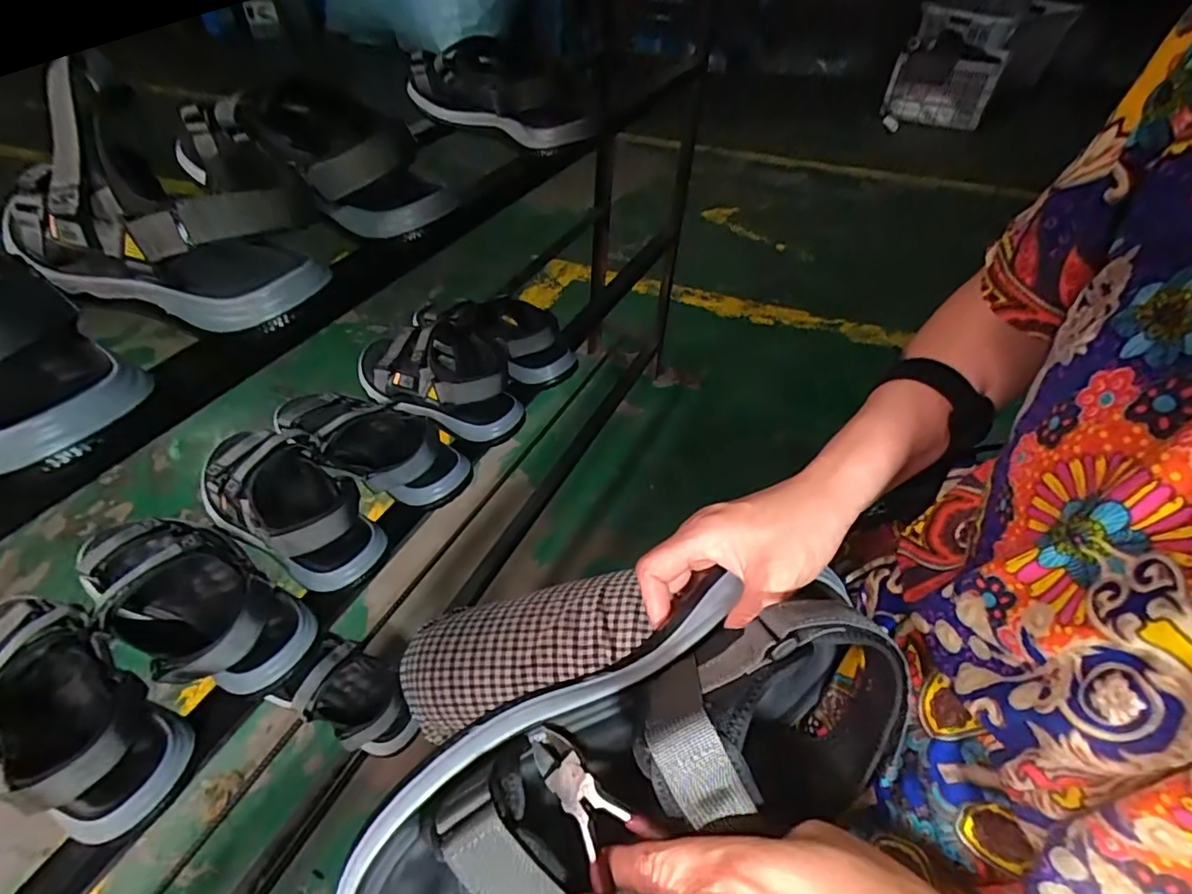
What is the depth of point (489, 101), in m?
0.633
